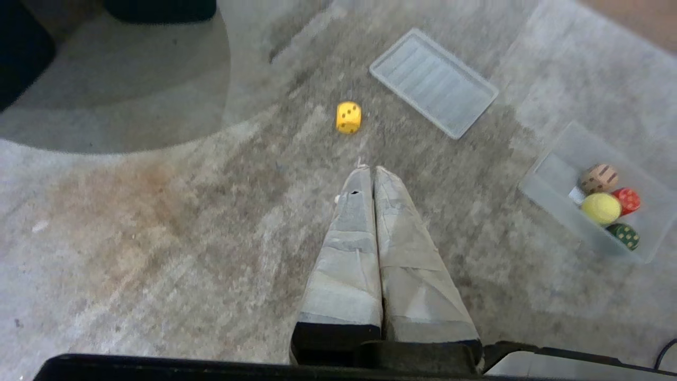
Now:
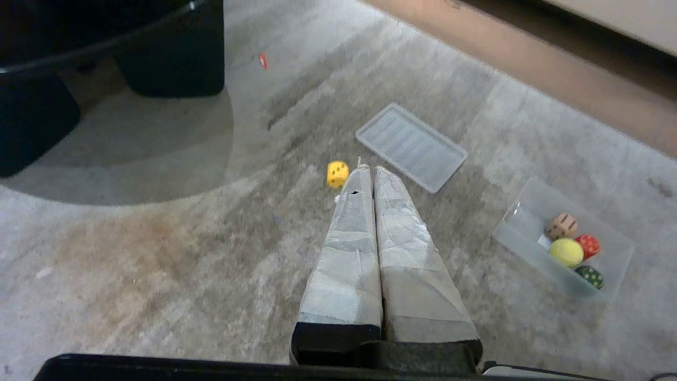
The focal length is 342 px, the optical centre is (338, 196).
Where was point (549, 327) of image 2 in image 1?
[571, 287]
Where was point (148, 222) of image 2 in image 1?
[142, 172]
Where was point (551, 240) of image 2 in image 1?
[585, 193]
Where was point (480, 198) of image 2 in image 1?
[508, 144]
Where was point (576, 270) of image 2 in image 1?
[609, 228]
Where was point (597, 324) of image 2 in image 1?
[623, 285]
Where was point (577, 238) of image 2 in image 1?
[616, 192]
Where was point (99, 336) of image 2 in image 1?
[103, 292]
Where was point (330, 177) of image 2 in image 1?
[340, 120]
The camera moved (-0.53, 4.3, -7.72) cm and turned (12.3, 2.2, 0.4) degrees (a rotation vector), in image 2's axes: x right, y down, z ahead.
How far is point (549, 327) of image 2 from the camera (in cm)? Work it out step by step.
In image 1: (571, 287)
Lens distortion: small
Corrected for the turn = (571, 287) rotated by (-12.3, -2.2, -0.4) degrees = (572, 366)
Disparity in y = 366 − 327 = 39 px
Pixels from centre = 366 − 196 = 170 px
Depth = (focal length × move down − pixels from centre × move ahead) ÷ disparity = (342 × 4.3 − 170 × (-7.72)) ÷ 39 = (1470.6 − (-1312.4)) ÷ 39 = 2783 ÷ 39 = 71.4 cm
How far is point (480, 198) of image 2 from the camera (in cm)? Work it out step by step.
In image 1: (508, 144)
Lens distortion: small
Corrected for the turn = (508, 144) rotated by (-12.3, -2.2, -0.4) degrees = (490, 217)
Disparity in y = 217 − 198 = 19 px
Pixels from centre = 217 − 196 = 21 px
Depth = (focal length × move down − pixels from centre × move ahead) ÷ disparity = (342 × 4.3 − 21 × (-7.72)) ÷ 19 = (1470.6 − (-162.12)) ÷ 19 = 1632.72 ÷ 19 = 85.9 cm
